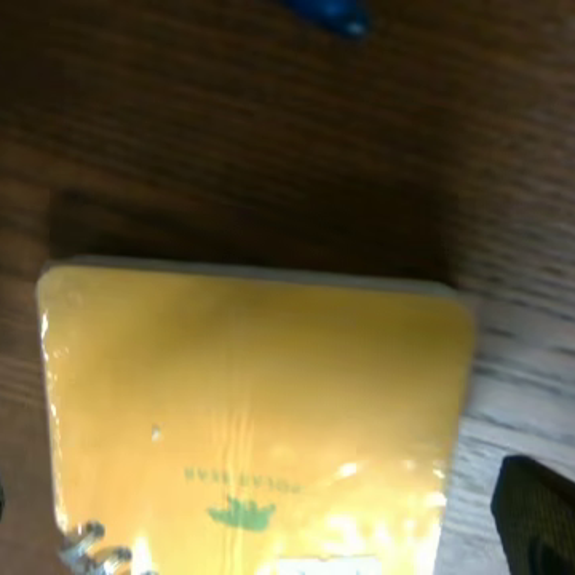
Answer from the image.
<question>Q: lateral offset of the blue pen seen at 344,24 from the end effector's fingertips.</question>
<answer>1.6 cm right</answer>
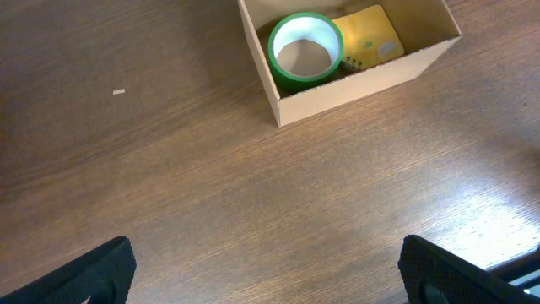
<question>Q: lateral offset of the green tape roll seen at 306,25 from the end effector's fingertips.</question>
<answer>4.6 cm right</answer>
